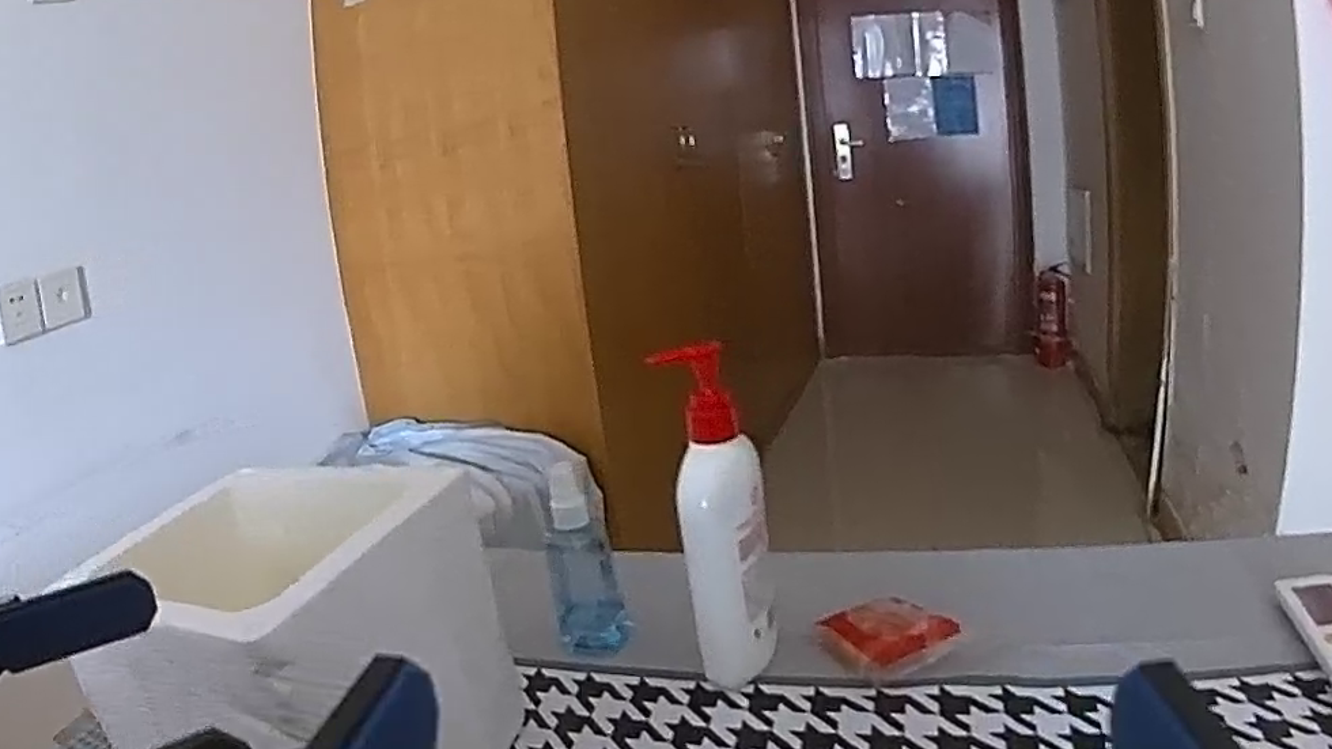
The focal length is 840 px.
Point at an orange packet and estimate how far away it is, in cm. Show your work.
Location: (888, 632)
Endpoints: (829, 652), (953, 618)
Apparent span = sqrt((953 - 829)^2 + (652 - 618)^2) = 129 px
Physical span ≈ 7.7 cm
Distance = focal length * physical span / apparent span = 840 * 7.7 / 129 = 50.1 cm
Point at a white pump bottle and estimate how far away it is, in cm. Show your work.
Location: (725, 551)
Endpoints: (676, 522), (765, 508)
Apparent span = sqrt((765 - 676)^2 + (522 - 508)^2) = 90 px
Physical span ≈ 5.0 cm
Distance = focal length * physical span / apparent span = 840 * 5.0 / 90 = 46.7 cm
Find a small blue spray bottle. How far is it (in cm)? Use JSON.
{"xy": [582, 571], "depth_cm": 51.1}
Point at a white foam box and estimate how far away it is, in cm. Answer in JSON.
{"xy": [296, 591], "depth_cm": 28.7}
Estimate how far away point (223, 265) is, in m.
1.278
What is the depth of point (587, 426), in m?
1.616
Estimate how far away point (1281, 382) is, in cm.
126.5
